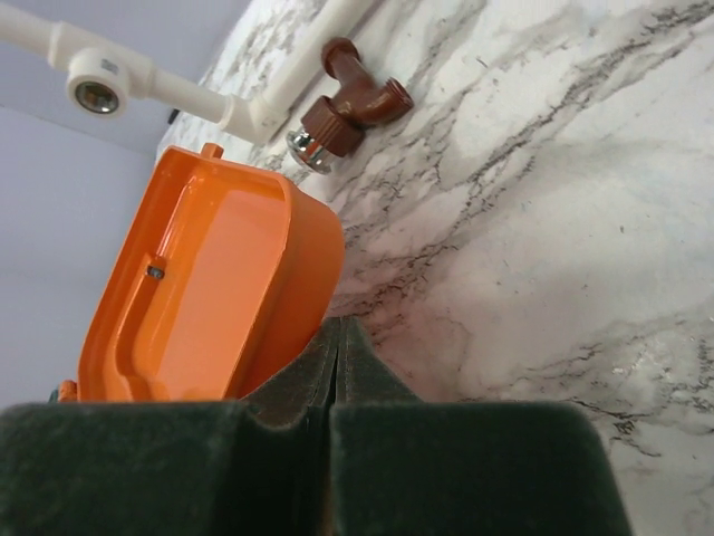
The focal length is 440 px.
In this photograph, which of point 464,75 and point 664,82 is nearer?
point 664,82

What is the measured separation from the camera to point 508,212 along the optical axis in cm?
19.4

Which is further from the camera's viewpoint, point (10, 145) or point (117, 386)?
point (10, 145)

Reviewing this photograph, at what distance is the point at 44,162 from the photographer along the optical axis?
772 mm

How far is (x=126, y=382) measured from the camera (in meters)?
0.255

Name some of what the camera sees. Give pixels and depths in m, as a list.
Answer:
- lid (213, 280): 0.227 m

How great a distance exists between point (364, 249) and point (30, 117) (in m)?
0.826

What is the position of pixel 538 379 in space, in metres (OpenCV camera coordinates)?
(0.069, 0.042, 0.168)

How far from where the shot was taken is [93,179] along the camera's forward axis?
816 millimetres

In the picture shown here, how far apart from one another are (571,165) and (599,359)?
77mm

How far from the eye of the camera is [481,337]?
19.2 cm

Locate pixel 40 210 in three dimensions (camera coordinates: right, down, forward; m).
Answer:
(-0.551, -0.103, 0.748)

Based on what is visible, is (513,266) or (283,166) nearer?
(513,266)

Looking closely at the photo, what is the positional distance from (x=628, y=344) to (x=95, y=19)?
29.56 inches

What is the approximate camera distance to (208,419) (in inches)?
1.32

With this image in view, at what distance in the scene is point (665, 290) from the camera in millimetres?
141

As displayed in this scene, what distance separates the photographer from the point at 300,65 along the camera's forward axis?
346mm

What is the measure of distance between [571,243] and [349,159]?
17.4 cm
